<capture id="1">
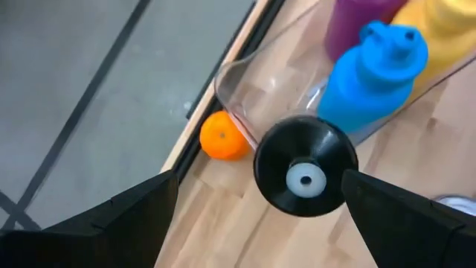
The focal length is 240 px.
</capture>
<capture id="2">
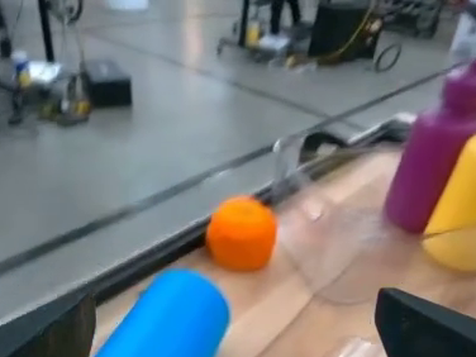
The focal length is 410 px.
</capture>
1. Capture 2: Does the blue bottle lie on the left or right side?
Left.
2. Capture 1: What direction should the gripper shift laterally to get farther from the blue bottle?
Left.
